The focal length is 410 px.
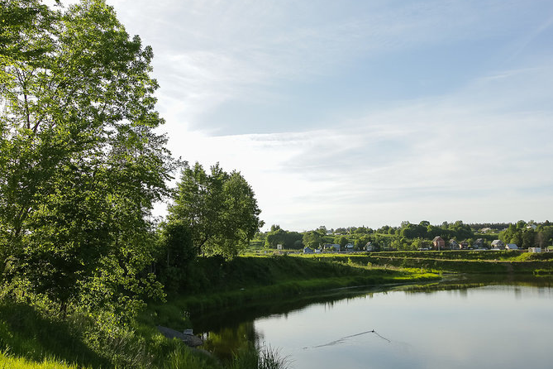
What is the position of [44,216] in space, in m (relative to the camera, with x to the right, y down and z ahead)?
(-6.56, 0.91, 11.90)

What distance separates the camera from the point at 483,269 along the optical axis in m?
70.1

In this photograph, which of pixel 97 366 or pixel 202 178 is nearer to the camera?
pixel 97 366

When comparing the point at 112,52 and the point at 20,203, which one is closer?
the point at 20,203

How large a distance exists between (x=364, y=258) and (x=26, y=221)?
2860 inches

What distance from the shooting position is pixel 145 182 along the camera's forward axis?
13.9 m

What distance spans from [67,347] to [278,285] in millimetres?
36576

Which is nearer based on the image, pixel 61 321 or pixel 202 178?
pixel 61 321

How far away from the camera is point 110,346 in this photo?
41.5ft

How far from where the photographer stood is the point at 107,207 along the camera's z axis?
13.1m

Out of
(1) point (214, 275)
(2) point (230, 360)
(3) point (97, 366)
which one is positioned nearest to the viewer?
(3) point (97, 366)

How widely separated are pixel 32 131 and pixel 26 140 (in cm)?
93

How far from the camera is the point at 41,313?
12559mm

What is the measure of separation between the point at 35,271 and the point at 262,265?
124 ft

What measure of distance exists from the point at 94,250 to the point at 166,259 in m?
22.5

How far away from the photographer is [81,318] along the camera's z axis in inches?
545

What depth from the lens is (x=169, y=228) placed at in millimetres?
34461

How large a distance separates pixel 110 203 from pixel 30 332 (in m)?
4.08

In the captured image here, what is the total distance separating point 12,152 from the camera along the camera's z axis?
1065 cm

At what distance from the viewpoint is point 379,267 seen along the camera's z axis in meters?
68.4

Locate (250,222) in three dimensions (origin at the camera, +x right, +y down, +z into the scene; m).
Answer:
(-2.76, 4.15, 44.95)

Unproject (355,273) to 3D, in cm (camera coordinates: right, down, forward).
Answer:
(1180, 1320, 6001)

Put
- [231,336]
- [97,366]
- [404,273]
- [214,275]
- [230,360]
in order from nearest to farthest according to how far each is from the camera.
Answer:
[97,366], [230,360], [231,336], [214,275], [404,273]
